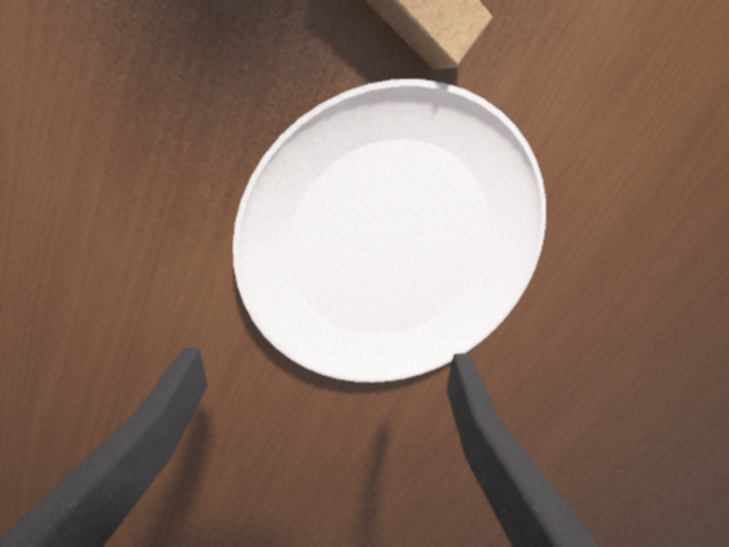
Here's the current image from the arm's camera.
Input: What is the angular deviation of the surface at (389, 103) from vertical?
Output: Approximately 60°.
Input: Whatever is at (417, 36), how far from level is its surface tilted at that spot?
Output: Approximately 89°.
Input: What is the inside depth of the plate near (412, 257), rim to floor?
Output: Approximately 1.2 centimeters.
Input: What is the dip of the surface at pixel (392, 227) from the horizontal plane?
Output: Approximately 0°.
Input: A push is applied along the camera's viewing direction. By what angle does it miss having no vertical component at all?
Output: Approximately 61°.
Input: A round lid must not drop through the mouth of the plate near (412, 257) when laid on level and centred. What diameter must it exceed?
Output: Approximately 14.4 centimeters.
